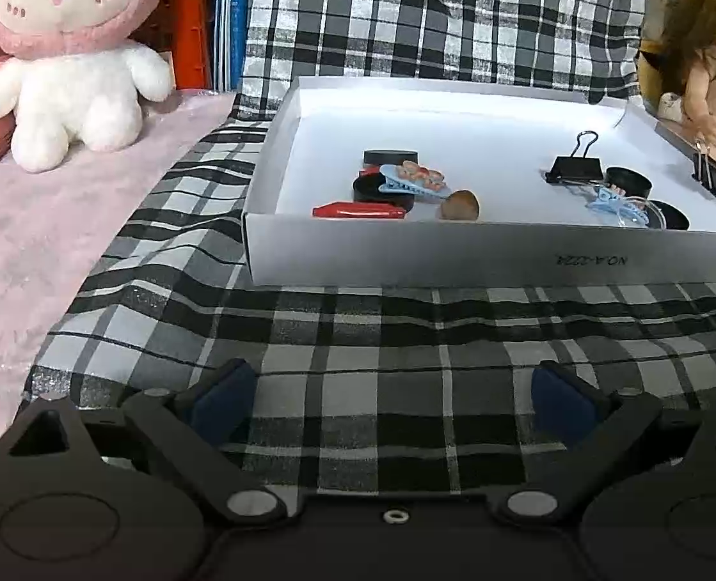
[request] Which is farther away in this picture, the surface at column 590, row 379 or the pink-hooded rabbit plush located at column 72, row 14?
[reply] the pink-hooded rabbit plush located at column 72, row 14
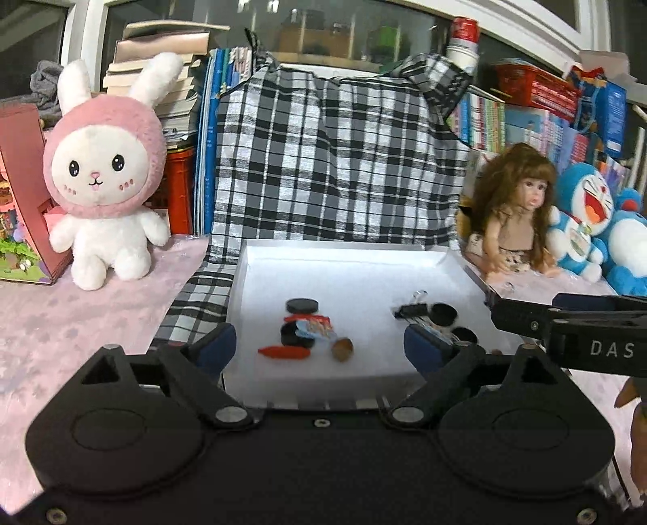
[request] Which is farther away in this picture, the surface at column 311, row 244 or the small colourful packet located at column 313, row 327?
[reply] the surface at column 311, row 244
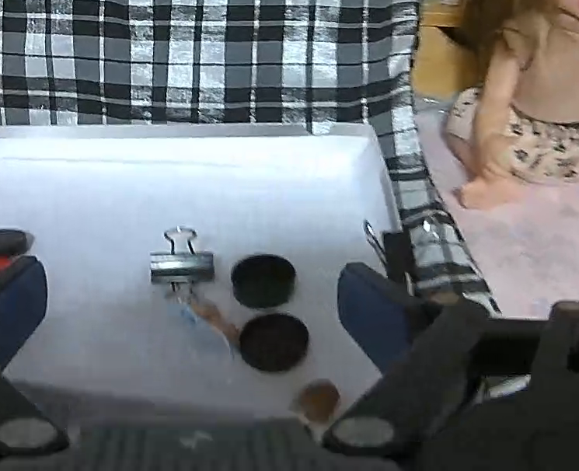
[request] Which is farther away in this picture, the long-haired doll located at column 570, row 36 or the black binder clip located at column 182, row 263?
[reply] the long-haired doll
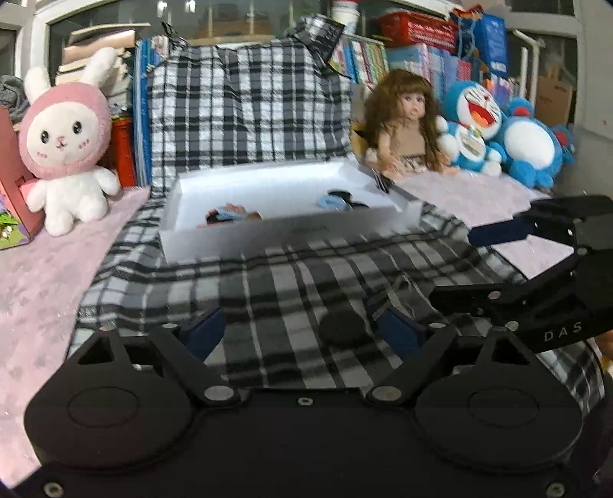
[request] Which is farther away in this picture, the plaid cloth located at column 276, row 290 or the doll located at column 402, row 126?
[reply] the doll
